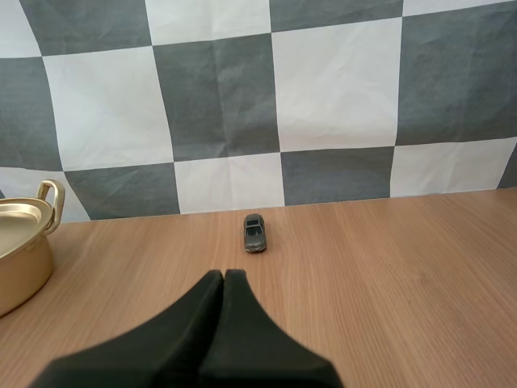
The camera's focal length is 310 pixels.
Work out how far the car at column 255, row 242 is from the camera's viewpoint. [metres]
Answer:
0.365
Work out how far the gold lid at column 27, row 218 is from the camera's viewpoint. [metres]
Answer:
0.364
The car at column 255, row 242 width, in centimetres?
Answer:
2.4
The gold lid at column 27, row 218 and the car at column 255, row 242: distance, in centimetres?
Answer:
26.9
